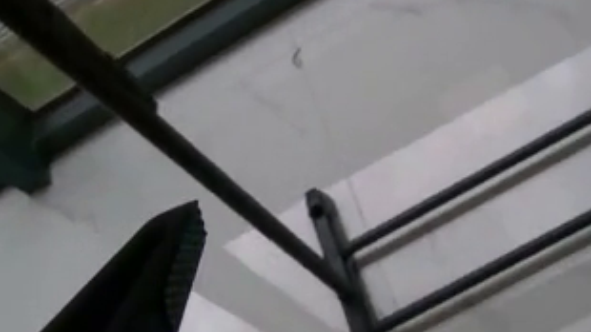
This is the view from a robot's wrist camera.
Q1. Is the gap between the camera and the surface at x=73, y=256 smaller than 200 centimetres?
A1. yes

Q2. Please report how much more distance separates the camera from the surface at x=16, y=306 than from the surface at x=262, y=283. I need it in cm. Use a full sentence.
A2. The depth gap between the surface at x=262, y=283 and the farther surface at x=16, y=306 is 22.6 centimetres.

Q3. Who is nearer to the camera, the surface at x=317, y=94 or the surface at x=527, y=271? Use a full sentence.
A3. Comparing the surface at x=317, y=94 with the surface at x=527, y=271, the nearer to the camera is the surface at x=527, y=271.

Q4. Could you check if the surface at x=283, y=193 is closer to the camera than 200 centimetres?
A4. yes

Q5. how far is it the surface at x=73, y=256 to the surface at x=283, y=193
I need it in cm. Use a full sentence.
A5. The Euclidean distance from the surface at x=73, y=256 to the surface at x=283, y=193 measures 42.3 centimetres.

Q6. Estimate how far from the lens the surface at x=416, y=308 is. I need it in cm. Use a full sentence.
A6. The distance from the camera to the surface at x=416, y=308 is 75.7 centimetres.

